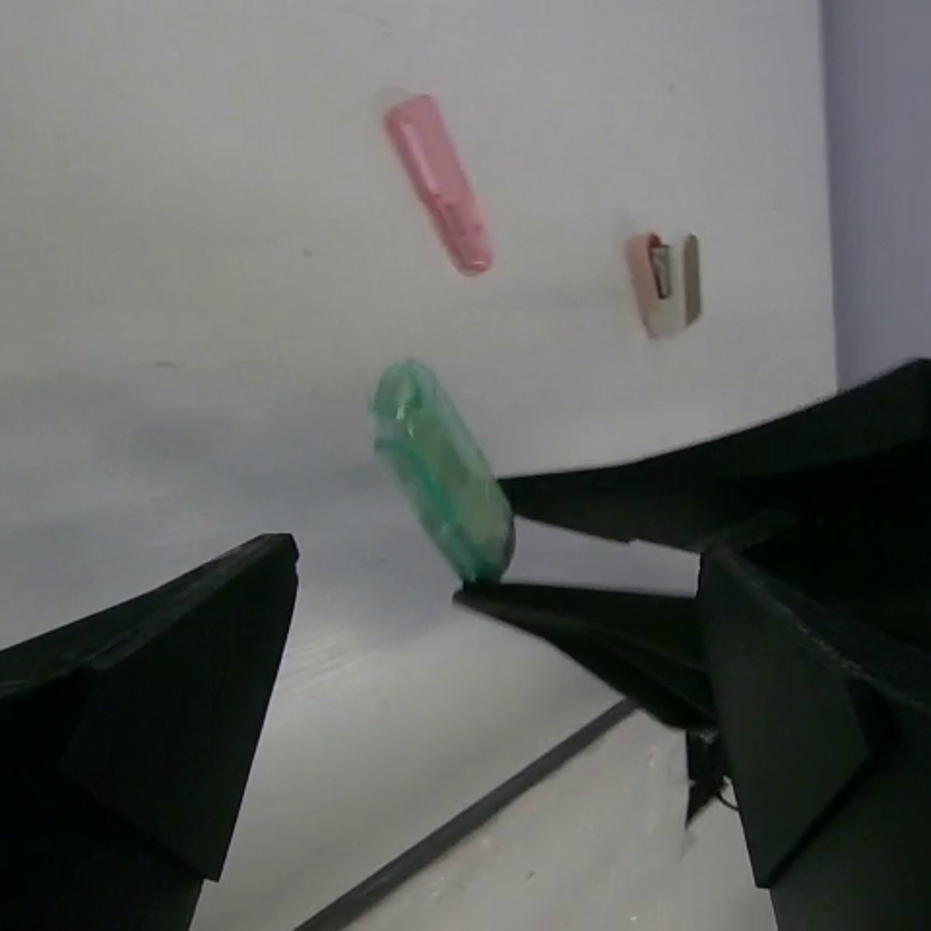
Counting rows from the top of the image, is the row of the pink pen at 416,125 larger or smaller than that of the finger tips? smaller
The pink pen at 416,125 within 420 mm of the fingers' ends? yes
